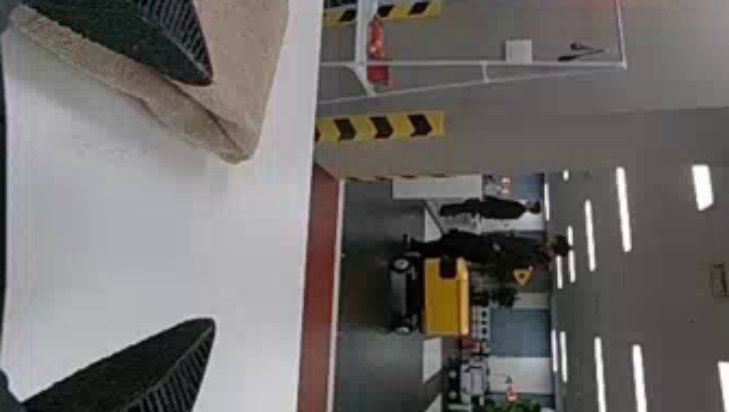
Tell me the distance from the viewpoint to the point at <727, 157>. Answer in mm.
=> 2386 millimeters
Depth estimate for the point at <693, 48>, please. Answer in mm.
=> 1962 millimeters
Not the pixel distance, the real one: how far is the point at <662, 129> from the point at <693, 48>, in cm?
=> 37.1 centimeters
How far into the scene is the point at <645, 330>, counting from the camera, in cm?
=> 523.4 centimeters
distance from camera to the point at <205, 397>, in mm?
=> 400 millimeters
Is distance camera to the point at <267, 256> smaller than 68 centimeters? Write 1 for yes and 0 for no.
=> 1
